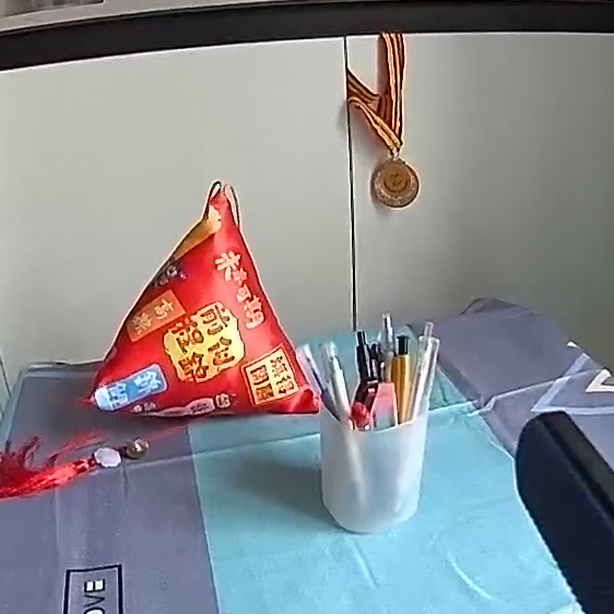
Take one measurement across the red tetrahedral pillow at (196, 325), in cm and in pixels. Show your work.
True size ≈ 14.8 cm
Edges: (102, 363), (264, 298)
Size in the image = √((264 − 102)² + (363 − 298)²) = 175 px
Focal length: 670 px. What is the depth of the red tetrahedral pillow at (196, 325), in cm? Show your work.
Distance from the camera = focal length × true size ÷ size in the image = 670 × 14.8 ÷ 175 = 56.7 cm
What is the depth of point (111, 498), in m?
0.488
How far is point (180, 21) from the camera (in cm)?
82.7
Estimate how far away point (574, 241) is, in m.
0.957
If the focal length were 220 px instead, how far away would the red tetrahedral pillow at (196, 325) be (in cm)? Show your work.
Distance from the camera = focal length × true size ÷ size in the image = 220 × 14.8 ÷ 175 = 18.6 cm
